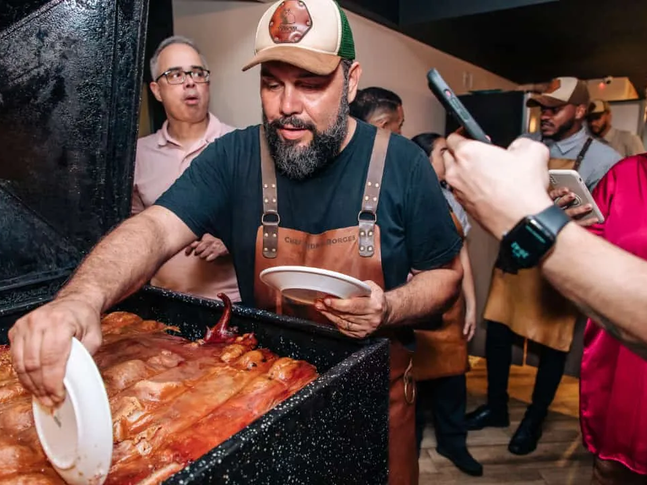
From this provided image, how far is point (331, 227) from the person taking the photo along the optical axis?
61.2 inches

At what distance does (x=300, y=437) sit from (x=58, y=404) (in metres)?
0.43

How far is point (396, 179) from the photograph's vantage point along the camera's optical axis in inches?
61.3

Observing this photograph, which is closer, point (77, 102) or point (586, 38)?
point (77, 102)

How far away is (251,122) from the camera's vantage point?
3516 mm

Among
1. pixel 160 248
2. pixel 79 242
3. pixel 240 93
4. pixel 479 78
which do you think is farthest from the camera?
pixel 479 78

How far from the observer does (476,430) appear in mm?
3339

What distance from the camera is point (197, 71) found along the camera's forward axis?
2620 millimetres

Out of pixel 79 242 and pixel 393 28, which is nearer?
pixel 79 242

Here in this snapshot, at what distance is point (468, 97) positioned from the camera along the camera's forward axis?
17.3 ft

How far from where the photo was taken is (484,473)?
9.34 ft

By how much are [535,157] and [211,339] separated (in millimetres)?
1000

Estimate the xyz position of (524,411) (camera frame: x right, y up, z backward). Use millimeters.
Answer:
(1450, -1218, -3595)

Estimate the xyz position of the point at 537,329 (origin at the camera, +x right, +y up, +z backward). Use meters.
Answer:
(1.30, -0.53, -3.03)

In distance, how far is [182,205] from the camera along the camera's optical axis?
1.56 m

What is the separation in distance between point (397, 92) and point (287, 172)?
3202 millimetres

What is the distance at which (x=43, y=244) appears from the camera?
1717 mm

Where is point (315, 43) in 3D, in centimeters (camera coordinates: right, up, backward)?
(-3, 59, -147)

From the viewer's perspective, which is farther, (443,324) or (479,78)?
(479,78)

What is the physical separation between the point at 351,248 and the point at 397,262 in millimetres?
168

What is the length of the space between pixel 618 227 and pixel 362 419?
133 centimetres

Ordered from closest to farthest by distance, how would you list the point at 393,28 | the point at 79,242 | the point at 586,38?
the point at 79,242
the point at 393,28
the point at 586,38

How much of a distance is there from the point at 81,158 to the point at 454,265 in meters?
1.34
